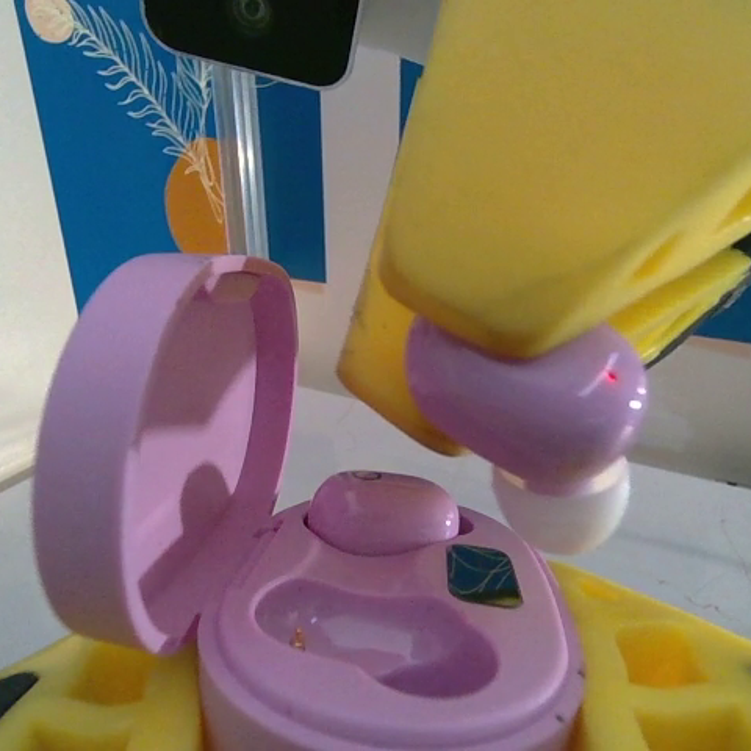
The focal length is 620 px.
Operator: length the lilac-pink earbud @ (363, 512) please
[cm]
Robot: 2.1 cm
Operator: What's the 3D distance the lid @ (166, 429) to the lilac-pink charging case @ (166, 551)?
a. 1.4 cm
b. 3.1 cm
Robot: a
